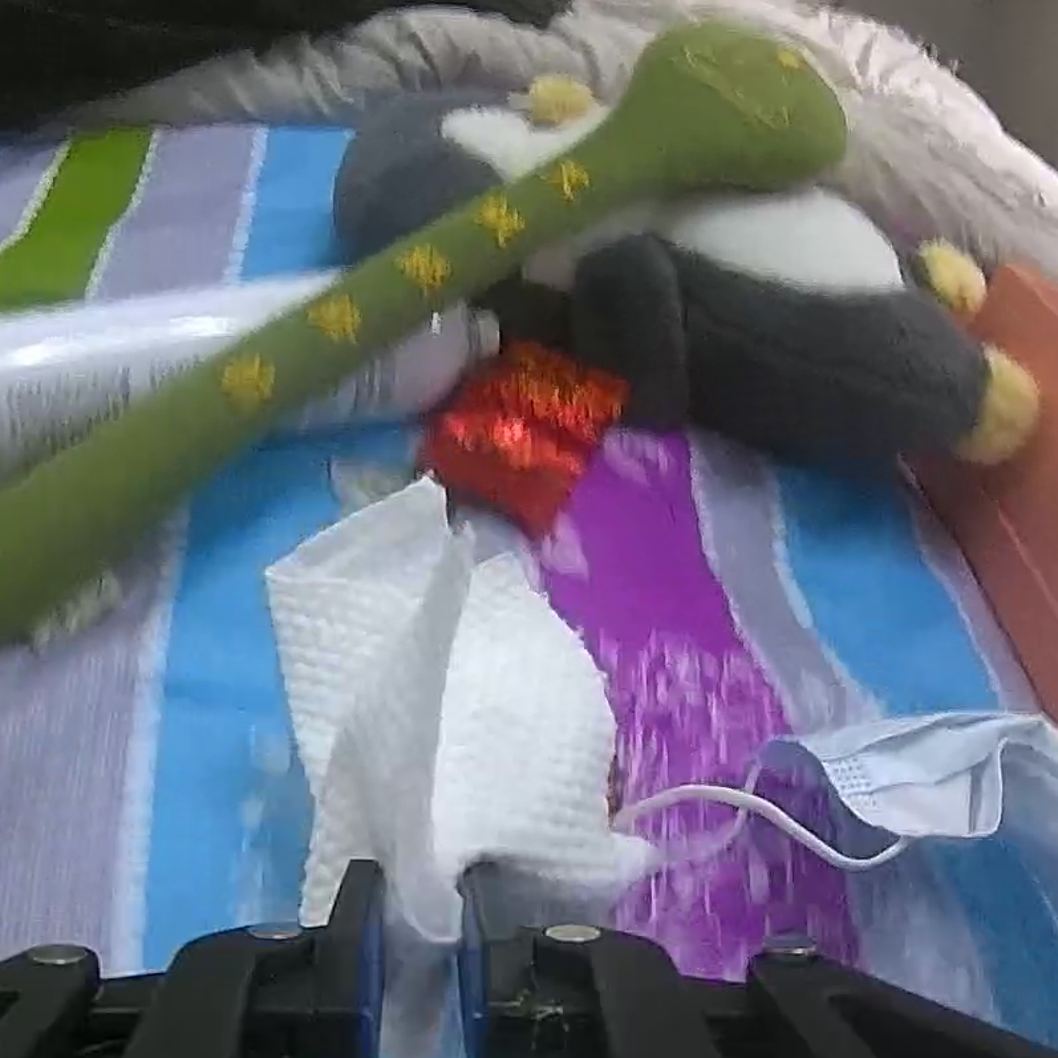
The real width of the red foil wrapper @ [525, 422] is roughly 57 millimetres.
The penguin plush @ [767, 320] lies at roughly 358 millimetres from the camera.
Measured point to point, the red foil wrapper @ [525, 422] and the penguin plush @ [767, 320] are 106 millimetres apart.
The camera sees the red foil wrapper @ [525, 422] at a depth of 371 millimetres.
